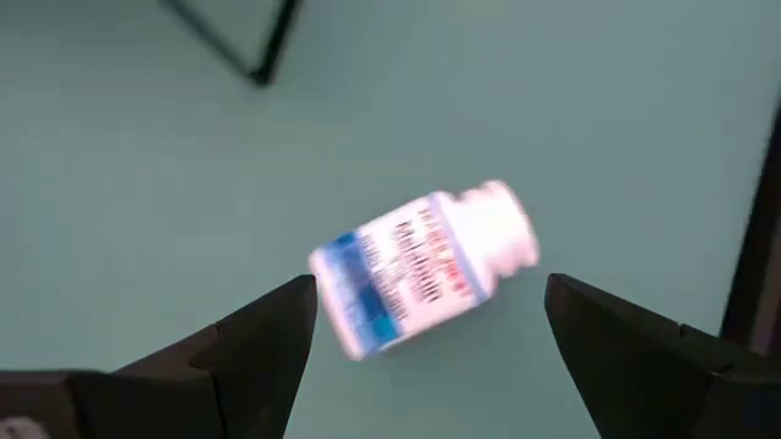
Any idea how wide the small white-capped bottle at <413, 268> is? Give it in centimetres. Reply in plain English. The width across the small white-capped bottle at <413, 268> works out to 5.1 centimetres.
Please, the length of the small white-capped bottle at <413, 268>? Give it in centimetres. Reply in plain English. The longest measurement of the small white-capped bottle at <413, 268> is around 9.3 centimetres.
Give me the range from the camera to the small white-capped bottle at <413, 268>. Give it in centimetres. Reply in plain English. The distance between the lens and the small white-capped bottle at <413, 268> is 16.1 centimetres.
